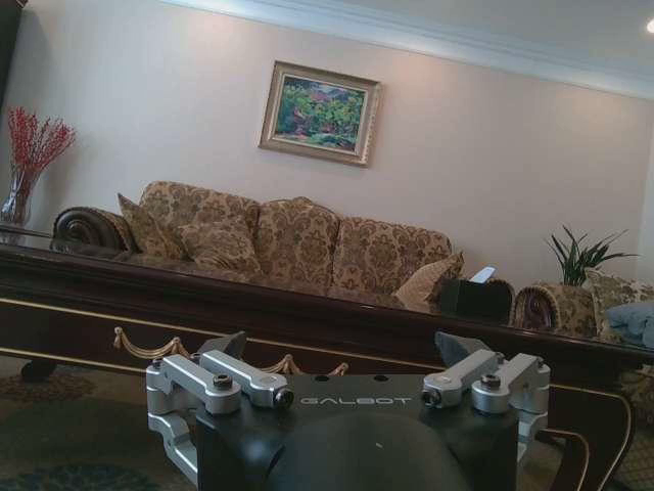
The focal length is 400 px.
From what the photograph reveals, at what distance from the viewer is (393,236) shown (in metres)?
2.648

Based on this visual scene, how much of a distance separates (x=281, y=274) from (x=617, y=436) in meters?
1.932

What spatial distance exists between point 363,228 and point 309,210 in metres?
0.383

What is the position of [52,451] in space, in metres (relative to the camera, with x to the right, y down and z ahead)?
(-0.687, 0.519, 1.011)

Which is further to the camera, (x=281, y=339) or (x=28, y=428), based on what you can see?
(x=28, y=428)

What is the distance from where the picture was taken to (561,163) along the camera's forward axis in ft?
10.171

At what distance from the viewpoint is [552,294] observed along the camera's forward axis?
175.1 cm

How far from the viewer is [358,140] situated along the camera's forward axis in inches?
117.81

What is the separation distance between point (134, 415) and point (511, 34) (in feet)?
11.316

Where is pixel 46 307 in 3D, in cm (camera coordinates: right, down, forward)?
(-52.7, 11.3, 75.9)

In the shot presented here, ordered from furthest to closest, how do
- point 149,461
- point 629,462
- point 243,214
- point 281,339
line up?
point 243,214
point 629,462
point 149,461
point 281,339

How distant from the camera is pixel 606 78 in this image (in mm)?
3156

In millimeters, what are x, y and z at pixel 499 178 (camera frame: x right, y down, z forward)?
(1362, -537, 3058)

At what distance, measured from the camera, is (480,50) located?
10.139ft

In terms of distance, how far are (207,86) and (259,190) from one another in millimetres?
865

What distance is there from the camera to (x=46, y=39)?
9.453 feet

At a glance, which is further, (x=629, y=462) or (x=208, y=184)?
(x=208, y=184)

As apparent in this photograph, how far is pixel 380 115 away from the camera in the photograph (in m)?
3.023

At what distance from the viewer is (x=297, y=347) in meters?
0.787

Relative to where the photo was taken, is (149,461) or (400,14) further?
(400,14)

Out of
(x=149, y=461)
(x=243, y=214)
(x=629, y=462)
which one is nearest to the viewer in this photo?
(x=149, y=461)

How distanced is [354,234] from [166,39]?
2022 mm

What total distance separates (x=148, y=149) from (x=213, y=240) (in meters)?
1.075
